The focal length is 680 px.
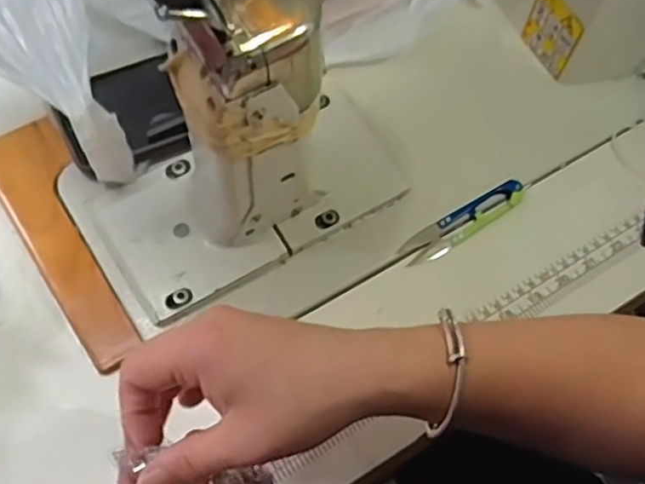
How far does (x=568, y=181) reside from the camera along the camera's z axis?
536 millimetres

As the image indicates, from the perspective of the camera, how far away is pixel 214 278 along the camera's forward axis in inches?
18.16

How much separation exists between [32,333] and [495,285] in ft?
1.128

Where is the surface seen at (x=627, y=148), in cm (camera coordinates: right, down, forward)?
(23.8, -7.3, 52.1)

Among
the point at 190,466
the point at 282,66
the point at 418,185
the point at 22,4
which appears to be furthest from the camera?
the point at 418,185

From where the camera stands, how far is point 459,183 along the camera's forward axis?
51.5 cm

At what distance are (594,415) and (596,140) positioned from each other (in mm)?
288

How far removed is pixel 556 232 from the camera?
0.538 meters

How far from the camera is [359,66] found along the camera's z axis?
0.535 metres

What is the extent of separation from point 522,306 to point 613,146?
16.0 cm

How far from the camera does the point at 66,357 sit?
453 mm

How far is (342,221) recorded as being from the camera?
486mm

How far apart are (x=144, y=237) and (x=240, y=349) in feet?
0.665

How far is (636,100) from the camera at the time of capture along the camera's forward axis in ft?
1.771

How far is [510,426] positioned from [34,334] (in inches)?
12.31

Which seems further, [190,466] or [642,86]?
[642,86]

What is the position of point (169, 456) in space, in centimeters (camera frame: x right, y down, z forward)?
(-6.8, 9.6, 30.4)

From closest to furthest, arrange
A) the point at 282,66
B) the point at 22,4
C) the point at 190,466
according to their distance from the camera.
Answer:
the point at 190,466, the point at 282,66, the point at 22,4

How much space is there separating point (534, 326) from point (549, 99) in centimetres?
26.7

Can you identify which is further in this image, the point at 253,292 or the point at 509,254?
the point at 509,254

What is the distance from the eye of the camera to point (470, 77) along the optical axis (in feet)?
1.818

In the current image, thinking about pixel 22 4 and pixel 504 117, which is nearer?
pixel 22 4

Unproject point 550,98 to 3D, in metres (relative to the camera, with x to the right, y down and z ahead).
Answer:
(0.183, -0.114, 0.545)
